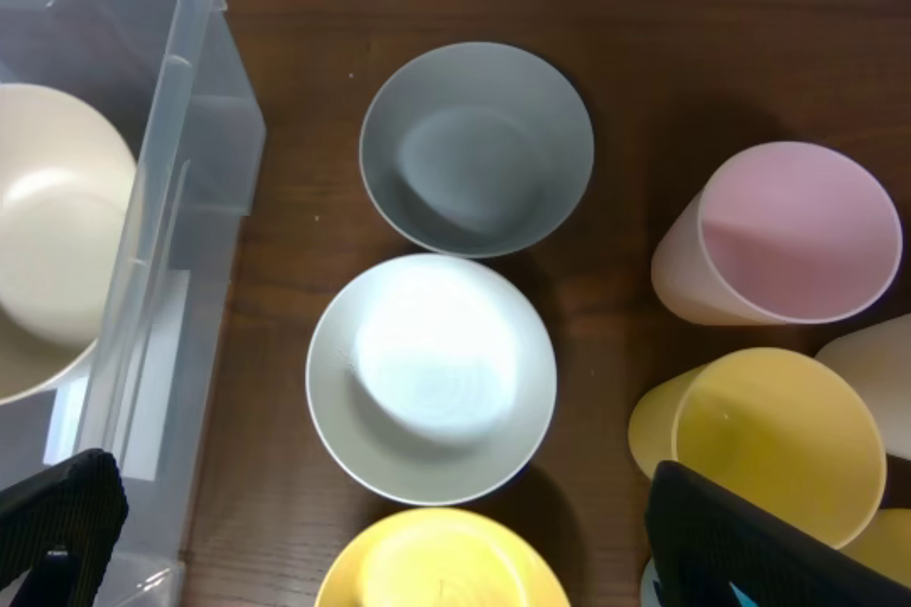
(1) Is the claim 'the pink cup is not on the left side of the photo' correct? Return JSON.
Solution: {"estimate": "yes"}
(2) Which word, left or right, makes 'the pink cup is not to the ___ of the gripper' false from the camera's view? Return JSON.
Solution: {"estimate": "right"}
